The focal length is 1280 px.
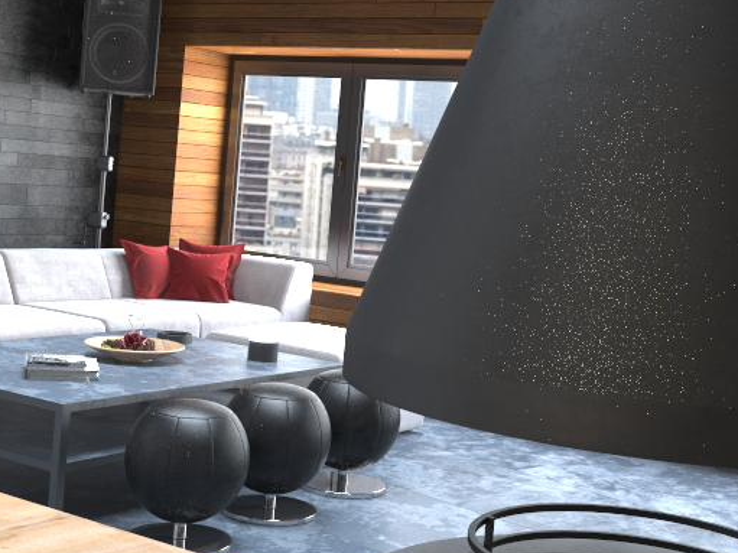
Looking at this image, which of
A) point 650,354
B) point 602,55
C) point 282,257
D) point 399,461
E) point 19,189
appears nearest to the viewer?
point 650,354

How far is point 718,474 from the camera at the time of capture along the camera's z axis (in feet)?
19.5

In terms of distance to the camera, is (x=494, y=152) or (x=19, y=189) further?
(x=19, y=189)

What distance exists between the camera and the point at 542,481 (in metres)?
5.51

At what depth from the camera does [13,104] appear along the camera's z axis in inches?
300

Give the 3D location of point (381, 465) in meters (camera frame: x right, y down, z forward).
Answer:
(0.05, 0.80, 5.55)

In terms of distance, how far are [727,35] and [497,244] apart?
0.51 metres

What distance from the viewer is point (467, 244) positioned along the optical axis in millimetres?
2153

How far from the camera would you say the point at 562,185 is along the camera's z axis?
2.08 metres

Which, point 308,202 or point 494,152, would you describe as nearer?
point 494,152

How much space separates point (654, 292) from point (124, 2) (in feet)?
20.7

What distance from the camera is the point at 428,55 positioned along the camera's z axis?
7.43 m

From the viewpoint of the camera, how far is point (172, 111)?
321 inches

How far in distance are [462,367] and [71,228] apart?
21.1ft

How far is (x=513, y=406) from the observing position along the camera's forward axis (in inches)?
79.1

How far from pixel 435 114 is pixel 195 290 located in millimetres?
1771

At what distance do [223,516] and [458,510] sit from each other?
919mm

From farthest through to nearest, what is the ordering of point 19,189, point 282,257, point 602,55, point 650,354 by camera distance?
1. point 282,257
2. point 19,189
3. point 602,55
4. point 650,354

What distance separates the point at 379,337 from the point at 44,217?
6.05 m

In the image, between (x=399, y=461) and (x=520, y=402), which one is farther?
(x=399, y=461)

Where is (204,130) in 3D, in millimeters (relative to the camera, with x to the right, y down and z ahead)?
(-1079, -955, 8329)

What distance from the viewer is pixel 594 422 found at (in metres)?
1.95

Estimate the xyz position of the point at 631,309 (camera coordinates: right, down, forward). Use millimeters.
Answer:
(401, 50, 1971)
